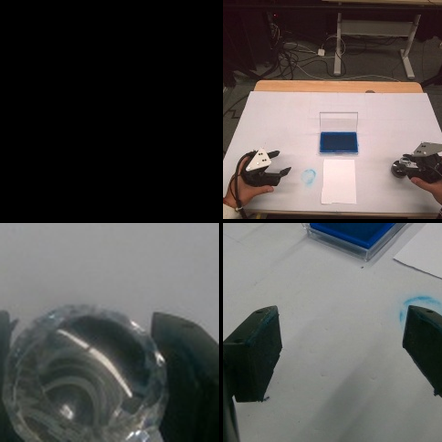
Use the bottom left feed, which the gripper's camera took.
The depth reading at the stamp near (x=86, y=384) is 3.6 in.
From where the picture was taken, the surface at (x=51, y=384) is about 3.5 in away.
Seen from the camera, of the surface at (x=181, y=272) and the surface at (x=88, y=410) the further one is the surface at (x=181, y=272).
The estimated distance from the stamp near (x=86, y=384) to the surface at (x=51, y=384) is 0.3 in.
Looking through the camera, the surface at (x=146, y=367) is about 3.6 in away.
